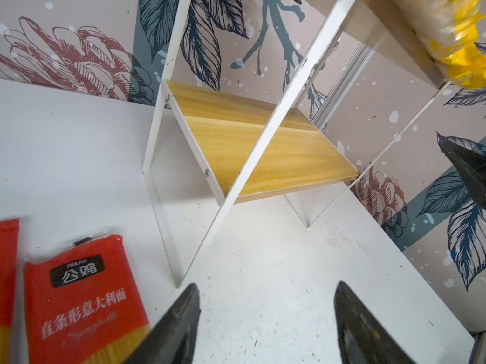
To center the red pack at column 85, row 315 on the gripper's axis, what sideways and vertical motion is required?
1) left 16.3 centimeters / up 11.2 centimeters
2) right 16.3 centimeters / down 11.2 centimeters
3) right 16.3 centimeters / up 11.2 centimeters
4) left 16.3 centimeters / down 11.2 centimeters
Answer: 4) left 16.3 centimeters / down 11.2 centimeters
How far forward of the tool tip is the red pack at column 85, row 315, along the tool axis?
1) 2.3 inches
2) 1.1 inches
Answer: 1) 2.3 inches
